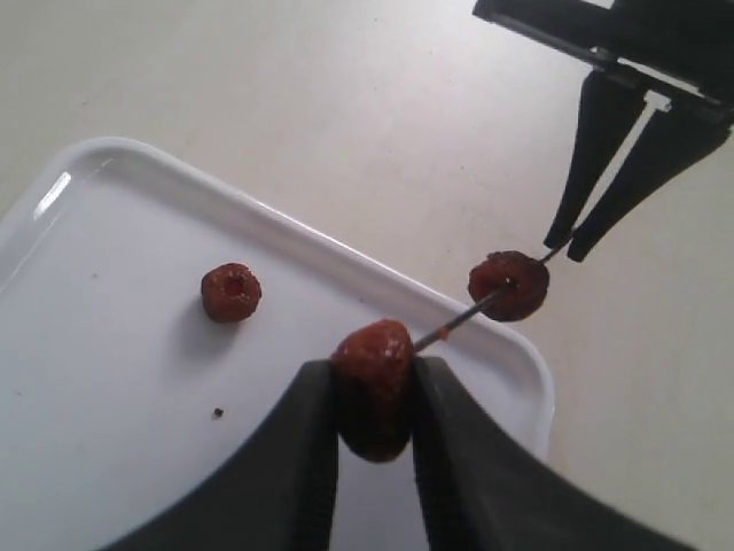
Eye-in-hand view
What's the additional depth of the spot at pixel (461, 220) compared with the white tray @ (116, 380)?
[a] 0.047 meters
[b] 0.091 meters
[c] 0.175 meters
[d] 0.024 meters
=> [b] 0.091 meters
Which of the spot at pixel (522, 512) and the spot at pixel (336, 396) is at the greater distance from the camera?
[a] the spot at pixel (522, 512)
[b] the spot at pixel (336, 396)
=> [b] the spot at pixel (336, 396)
Distance of the white tray @ (116, 380) relative to the spot at pixel (494, 471)?
[a] 0.199 meters
[b] 0.417 meters
=> [a] 0.199 meters
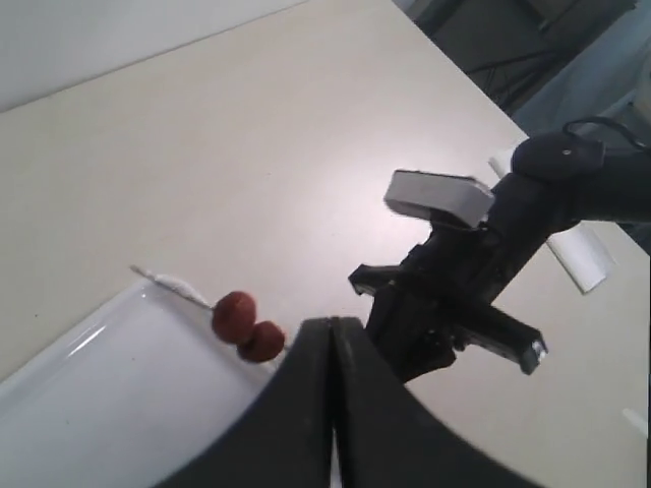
Which of the tray @ (103, 398) and the spot at pixel (622, 101) is at the greater distance from the camera?
[a] the tray @ (103, 398)
[b] the spot at pixel (622, 101)
=> [b] the spot at pixel (622, 101)
Distance of the spot at pixel (397, 462) relative to the tray @ (103, 398)?
[a] 0.312 meters
[b] 0.568 meters
[c] 1.035 meters
[d] 0.171 meters
=> [a] 0.312 meters
